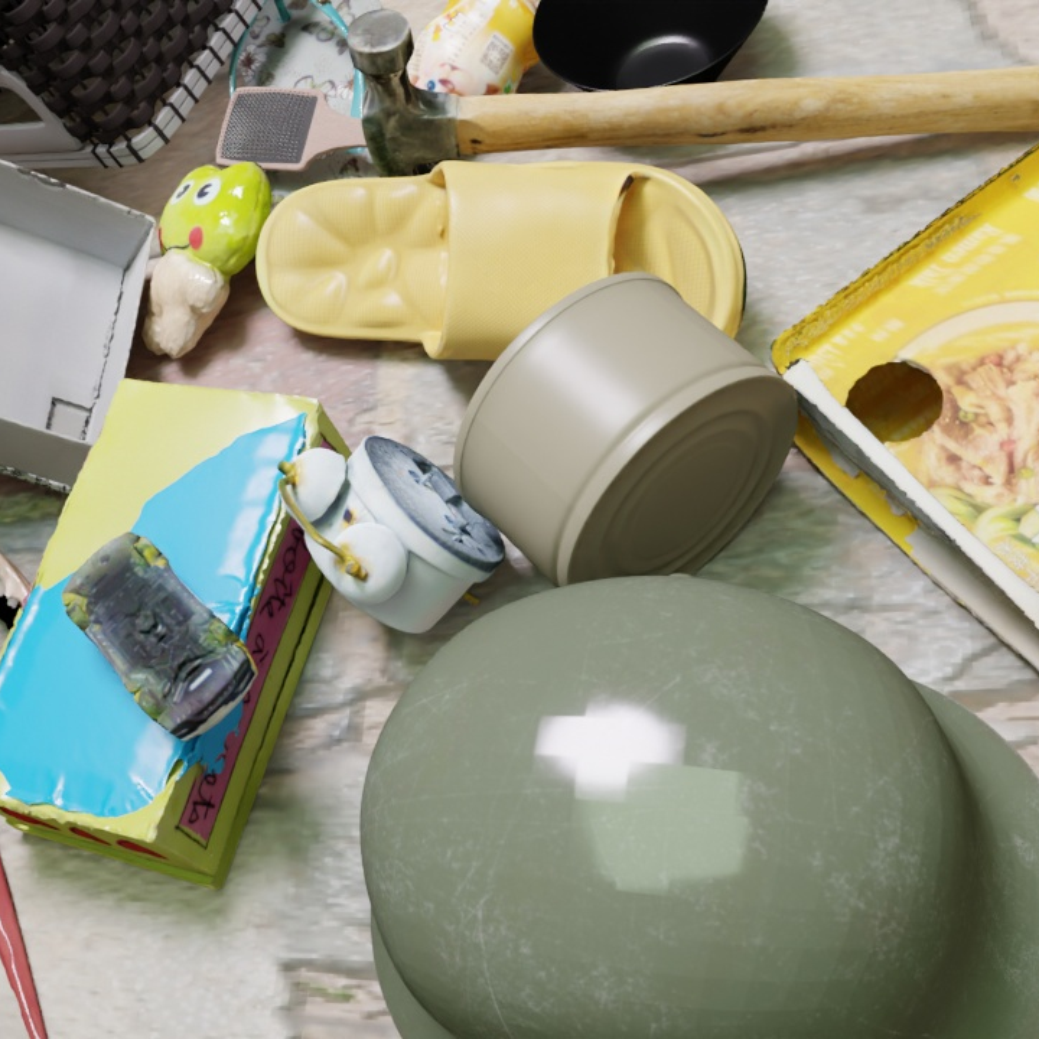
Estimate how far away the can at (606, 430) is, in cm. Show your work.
Opposite edges: (714, 325), (525, 556)
True size across the view ≈ 12.5 cm
Size in the image = sqrt((714 - 525)^2 + (556 - 325)^2) = 298 px
Focal length ≈ 1320 px
Distance = focal length * true size / size in the image = 1320 * 12.5 / 298 = 55.4 cm
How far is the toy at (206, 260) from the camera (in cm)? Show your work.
Opposite edges: (240, 162), (169, 358)
True size across the view ≈ 11.8 cm
Size in the image = sqrt((240 - 169)^2 + (358 - 162)^2) = 208 px
Distance = focal length * true size / size in the image = 1320 * 11.8 / 208 = 74.9 cm
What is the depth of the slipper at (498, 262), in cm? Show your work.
Opposite edges: (254, 262), (745, 262)
True size across the view ≈ 24.0 cm
Size in the image = 745 - 254 = 491 px
Distance = focal length * true size / size in the image = 1320 * 24.0 / 491 = 64.5 cm
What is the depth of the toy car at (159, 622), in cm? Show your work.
Opposite edges: (88, 558), (228, 713)
True size across the view ≈ 8.8 cm
Size in the image = sqrt((228 - 88)^2 + (713 - 558)^2) = 209 px
Distance = focal length * true size / size in the image = 1320 * 8.8 / 209 = 55.6 cm
